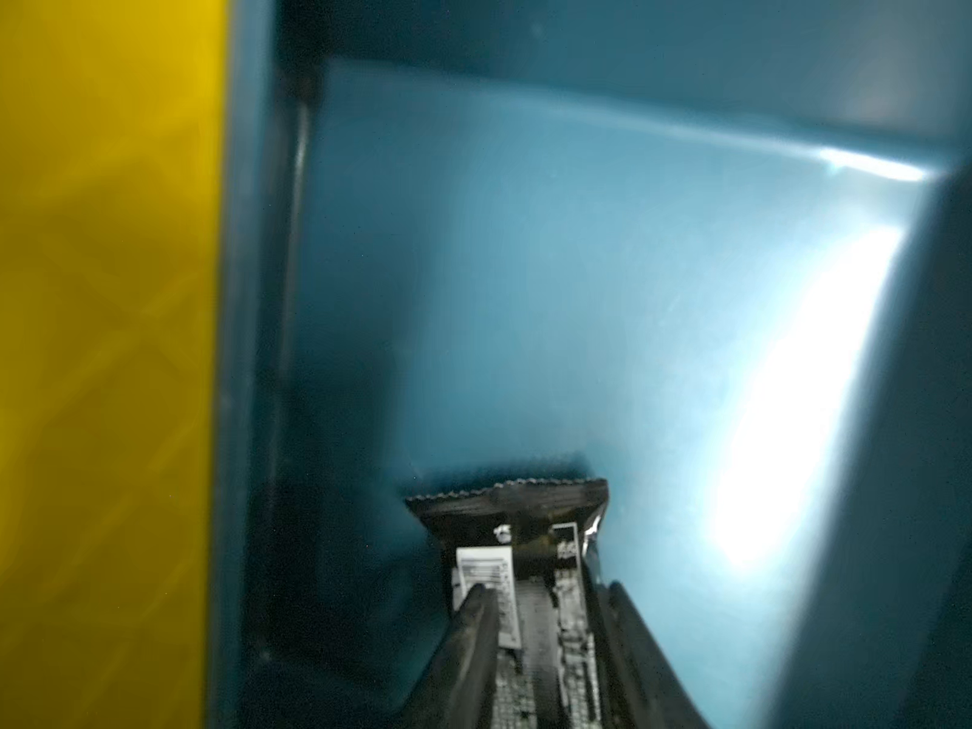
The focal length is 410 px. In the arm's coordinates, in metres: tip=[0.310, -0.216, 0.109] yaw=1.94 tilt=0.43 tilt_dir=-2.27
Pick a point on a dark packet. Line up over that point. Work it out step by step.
Dark packet: pixel (517, 530)
Spot straight below the gripper: (545, 594)
Gap right in the picture ~ -0.009 m
Gap up in the picture ~ 0.011 m
Picture right, in the arm's axes = (cos(yaw), sin(yaw)) = (cos(1.94), sin(1.94)) = (-0.361, 0.933)
Picture up, in the arm's axes = (-sin(yaw), cos(yaw)) = (-0.933, -0.361)
Move = gap right * picture right + gap up * picture up = -0.009 * (-0.361, 0.933) + 0.011 * (-0.933, -0.361) = (-0.007, -0.012) m
Goal = tip + move = (0.310, -0.216) + (-0.007, -0.012) = (0.303, -0.228) m
Length of the move = sqrt((-0.007)**2 + (-0.012)**2) = 0.014 m
Lined up before moving (within 0.02 m)? 0.014 < 0.02, so yes
